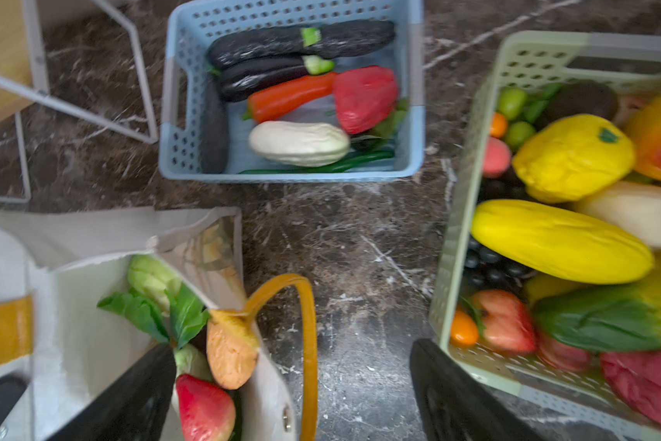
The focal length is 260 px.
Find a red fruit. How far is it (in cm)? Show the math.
Location: (205, 403)
Edges: (178, 407), (234, 407)
Apparent span = 234 - 178 = 56 px
Physical span ≈ 5.3 cm
Depth = focal length · physical span / apparent span = 260 · 5.3 / 56 = 24.6 cm
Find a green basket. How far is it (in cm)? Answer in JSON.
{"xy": [538, 58], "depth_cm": 25.2}
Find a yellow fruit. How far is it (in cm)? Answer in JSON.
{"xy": [579, 154], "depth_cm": 21.6}
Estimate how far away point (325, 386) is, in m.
0.333
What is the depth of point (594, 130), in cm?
21.7
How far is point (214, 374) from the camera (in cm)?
26.9
